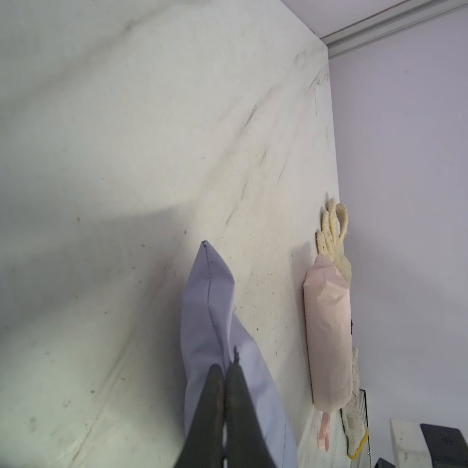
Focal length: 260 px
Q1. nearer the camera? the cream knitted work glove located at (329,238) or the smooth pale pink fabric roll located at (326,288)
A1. The smooth pale pink fabric roll

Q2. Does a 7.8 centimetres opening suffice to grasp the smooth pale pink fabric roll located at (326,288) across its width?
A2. Yes

